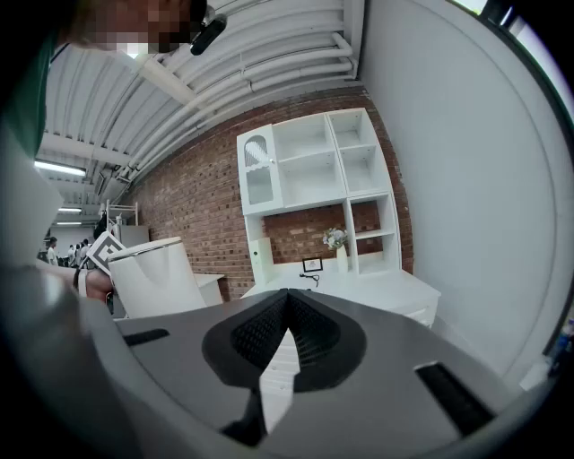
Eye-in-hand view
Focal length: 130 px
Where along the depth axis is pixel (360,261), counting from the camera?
Looks like 100.5 cm.
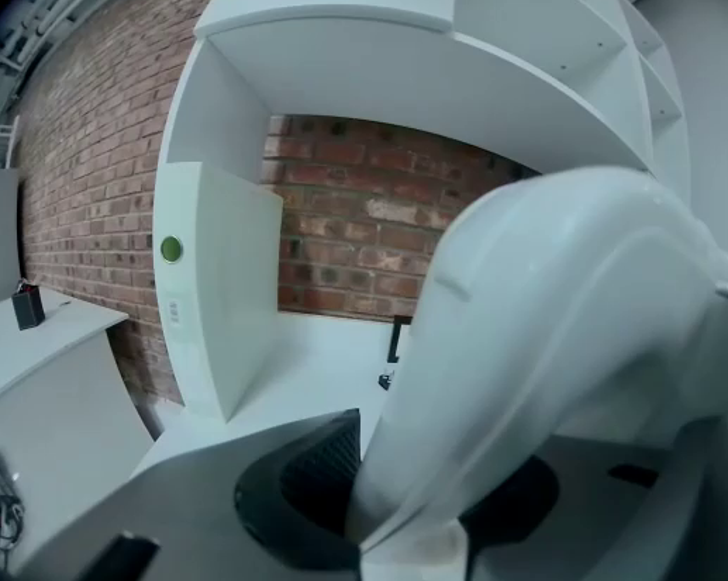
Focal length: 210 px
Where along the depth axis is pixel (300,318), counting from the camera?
Looks like 48.2 cm.
